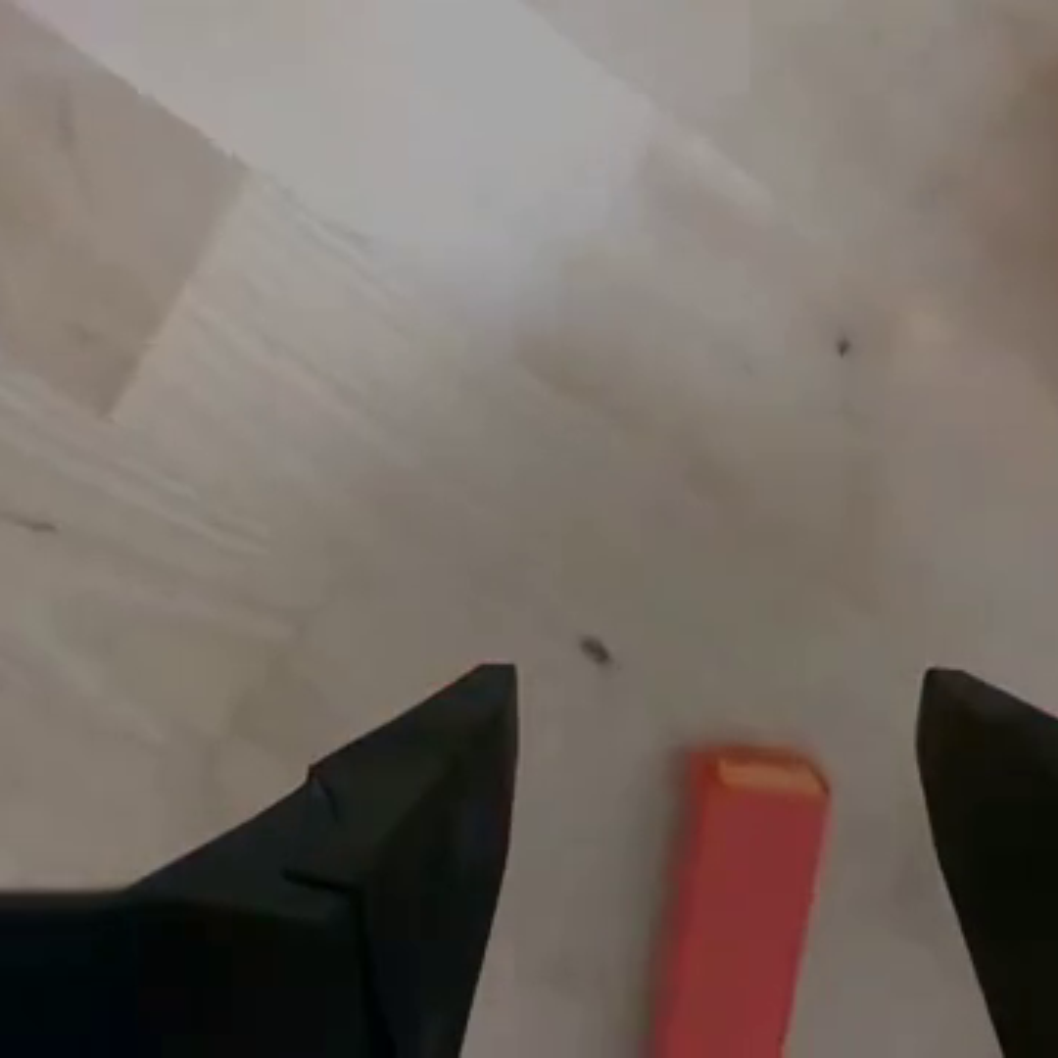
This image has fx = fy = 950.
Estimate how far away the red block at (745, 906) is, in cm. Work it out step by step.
Physical size ≈ 2.3 cm
Endpoints: (673, 897), (807, 915)
Apparent size = √((807 - 673)² + (915 - 897)²) = 135 px
Distance = focal length · physical size / apparent size = 950 · 2.3 / 135 = 16.2 cm
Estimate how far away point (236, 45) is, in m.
0.150
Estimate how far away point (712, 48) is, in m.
0.153
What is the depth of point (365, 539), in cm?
16.5
